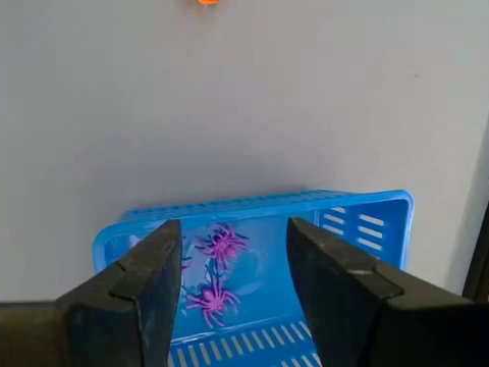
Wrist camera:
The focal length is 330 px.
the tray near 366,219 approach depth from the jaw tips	70 millimeters
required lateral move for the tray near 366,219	right
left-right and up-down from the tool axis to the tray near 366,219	82 millimeters right; 29 millimeters down
